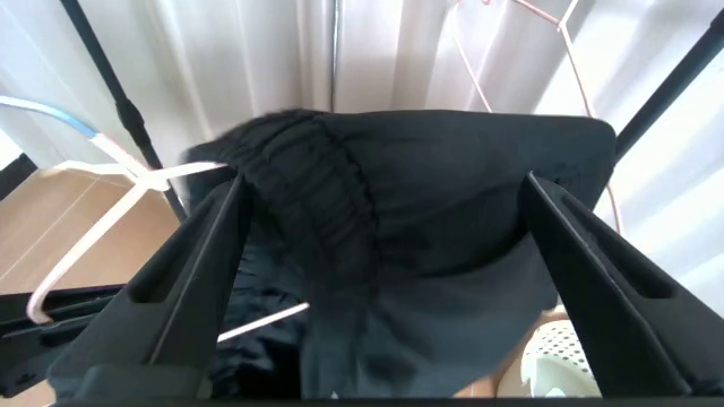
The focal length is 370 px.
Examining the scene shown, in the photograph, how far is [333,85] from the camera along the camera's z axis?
79.1 cm

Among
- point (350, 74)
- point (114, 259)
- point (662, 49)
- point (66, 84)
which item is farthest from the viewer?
point (114, 259)

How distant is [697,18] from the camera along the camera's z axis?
533 mm

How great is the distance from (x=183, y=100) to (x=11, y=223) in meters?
1.117

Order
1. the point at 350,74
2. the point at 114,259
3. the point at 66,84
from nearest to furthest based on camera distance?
the point at 350,74 < the point at 66,84 < the point at 114,259

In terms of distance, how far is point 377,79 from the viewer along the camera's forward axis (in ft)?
2.524

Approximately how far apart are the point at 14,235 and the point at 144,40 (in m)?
1.149

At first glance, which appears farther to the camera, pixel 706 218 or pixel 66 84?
pixel 66 84

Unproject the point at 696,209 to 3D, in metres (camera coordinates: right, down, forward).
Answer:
(0.755, 0.014, 0.803)

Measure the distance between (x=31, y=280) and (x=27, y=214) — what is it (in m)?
0.348

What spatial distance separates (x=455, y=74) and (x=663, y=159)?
1.518 feet

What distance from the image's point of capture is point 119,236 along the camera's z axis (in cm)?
143.2

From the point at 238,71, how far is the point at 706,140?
3.179 feet

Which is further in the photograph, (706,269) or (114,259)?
(114,259)

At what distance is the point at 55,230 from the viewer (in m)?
1.434

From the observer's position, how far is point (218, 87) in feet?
2.926

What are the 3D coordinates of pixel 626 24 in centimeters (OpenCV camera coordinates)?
(42.1, -28.6, 56.6)

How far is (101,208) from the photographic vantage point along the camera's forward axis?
150.9 cm

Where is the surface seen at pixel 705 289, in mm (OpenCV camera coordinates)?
(981, 247, 1016)

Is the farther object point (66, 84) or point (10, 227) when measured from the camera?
point (10, 227)

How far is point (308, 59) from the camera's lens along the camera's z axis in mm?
760

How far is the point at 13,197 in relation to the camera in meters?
1.517

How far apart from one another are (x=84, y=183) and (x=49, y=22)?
909mm
